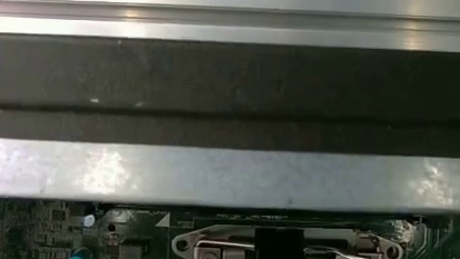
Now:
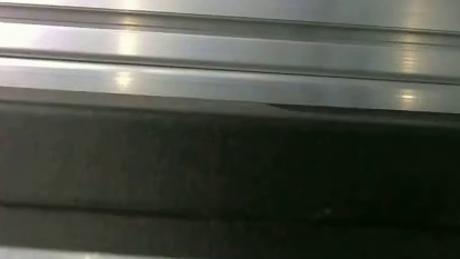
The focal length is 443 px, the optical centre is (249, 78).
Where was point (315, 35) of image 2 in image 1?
[342, 25]
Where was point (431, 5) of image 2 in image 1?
out of view
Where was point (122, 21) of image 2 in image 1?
[161, 15]
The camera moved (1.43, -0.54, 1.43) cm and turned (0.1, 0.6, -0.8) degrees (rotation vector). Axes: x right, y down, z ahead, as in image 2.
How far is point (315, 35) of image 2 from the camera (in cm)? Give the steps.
In image 1: (342, 25)
Lens distortion: small
With the camera's turn undone = (342, 25) rotated by (-0.1, -0.6, 0.8) degrees = (338, 27)
Shift in x = 338 - 315 = 23 px
Pixels from centre = 338 - 249 = 89 px
Depth = (focal length * move right - pixels from centre * move ahead) / shift = (443 * 1.43 - 89 * 1.43) / 23 = (633.49 - 127.27) / 23 = 506.22 / 23 = 22.0 cm
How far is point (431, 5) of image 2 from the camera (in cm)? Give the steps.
In image 1: out of view, so can't triangulate
Estimated depth ≈ 21.6 cm
